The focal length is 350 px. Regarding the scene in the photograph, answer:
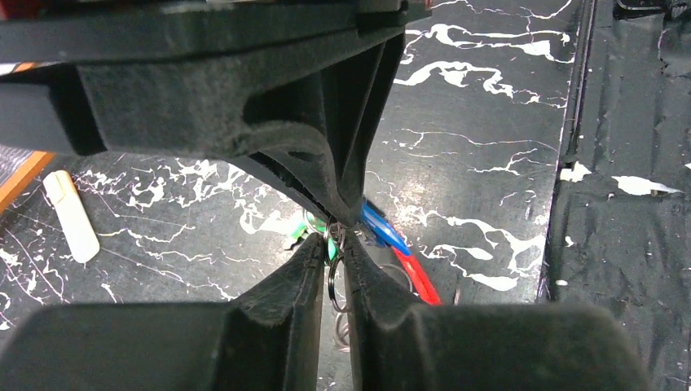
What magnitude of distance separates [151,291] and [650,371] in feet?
1.081

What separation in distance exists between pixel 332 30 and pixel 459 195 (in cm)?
19.6

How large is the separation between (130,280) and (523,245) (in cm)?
30.4

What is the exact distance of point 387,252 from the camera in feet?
0.781

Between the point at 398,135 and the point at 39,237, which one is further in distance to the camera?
the point at 39,237

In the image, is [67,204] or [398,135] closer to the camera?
[398,135]

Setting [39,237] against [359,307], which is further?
[39,237]

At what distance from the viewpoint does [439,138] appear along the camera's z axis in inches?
10.15

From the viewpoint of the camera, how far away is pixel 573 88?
0.242m

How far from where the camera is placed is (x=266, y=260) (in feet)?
0.867

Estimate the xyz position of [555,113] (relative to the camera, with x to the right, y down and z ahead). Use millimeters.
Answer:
(148, -58, 239)

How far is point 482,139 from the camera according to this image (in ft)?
0.812

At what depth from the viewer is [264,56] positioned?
4.5 centimetres

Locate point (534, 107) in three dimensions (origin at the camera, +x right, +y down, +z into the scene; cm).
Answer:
(13.7, -6.4, 24.5)

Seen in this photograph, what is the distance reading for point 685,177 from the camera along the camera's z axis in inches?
8.00

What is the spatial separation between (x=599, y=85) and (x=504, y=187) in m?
0.100

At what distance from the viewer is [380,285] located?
0.088 m
